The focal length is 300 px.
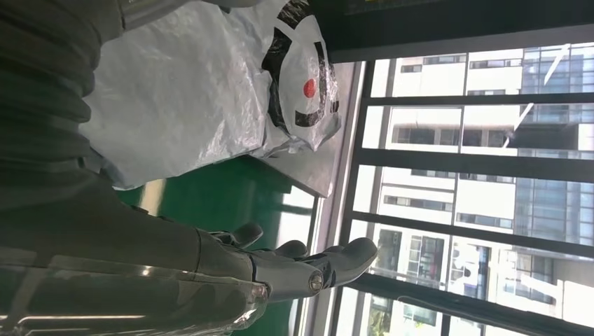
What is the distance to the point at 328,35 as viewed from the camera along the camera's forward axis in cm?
39.7

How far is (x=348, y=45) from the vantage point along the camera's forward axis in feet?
1.251

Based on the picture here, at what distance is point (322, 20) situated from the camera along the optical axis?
40.4 cm

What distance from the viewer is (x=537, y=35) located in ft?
0.974

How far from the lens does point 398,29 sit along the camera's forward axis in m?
0.355

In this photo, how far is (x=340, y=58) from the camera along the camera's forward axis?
0.396 metres

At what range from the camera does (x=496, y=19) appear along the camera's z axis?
0.308m

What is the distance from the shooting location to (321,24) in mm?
403

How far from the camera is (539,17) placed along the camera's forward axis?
0.955 ft
